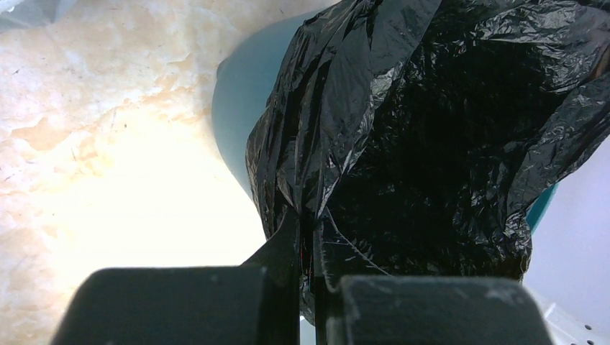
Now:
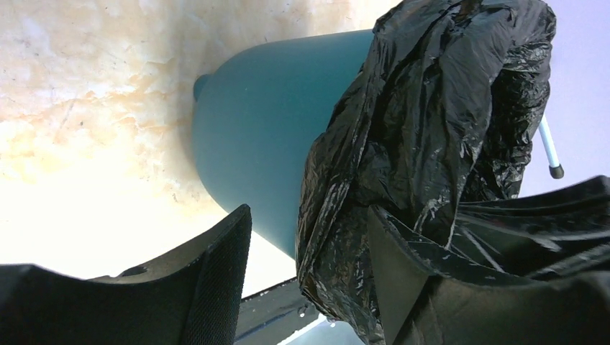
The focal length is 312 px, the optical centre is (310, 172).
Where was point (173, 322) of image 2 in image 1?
on the gripper
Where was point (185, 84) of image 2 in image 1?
[206, 75]
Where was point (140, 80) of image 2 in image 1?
[165, 81]
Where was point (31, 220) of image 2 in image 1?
[106, 202]
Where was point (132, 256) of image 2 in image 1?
[188, 226]
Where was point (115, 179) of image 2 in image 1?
[161, 166]
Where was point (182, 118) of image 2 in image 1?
[209, 107]
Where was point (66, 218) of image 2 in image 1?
[130, 199]
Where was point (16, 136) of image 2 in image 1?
[82, 142]
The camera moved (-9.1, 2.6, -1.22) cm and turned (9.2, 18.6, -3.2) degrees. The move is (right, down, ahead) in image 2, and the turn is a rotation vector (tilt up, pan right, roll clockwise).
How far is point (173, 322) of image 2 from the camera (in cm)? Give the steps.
Same point in image 1: it moves with the camera, so can't triangulate
Depth ≈ 6.5 cm
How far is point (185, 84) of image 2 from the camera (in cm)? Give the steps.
Same point in image 1: (206, 75)
Lens distortion: small
Without the rotation = (206, 75) rotated by (-9.2, -18.6, 3.2) degrees = (88, 107)
Disparity in x = 88 − 185 = -97 px
Pixels from centre = 88 − 310 = -222 px
Depth = (focal length × move right − pixels from centre × move ahead) / disparity = (312 × (-9.1) − (-222) × (-1.22)) / (-97) = (-2839.2 − 270.84) / (-97) = -3110.04 / (-97) = 32.1 cm
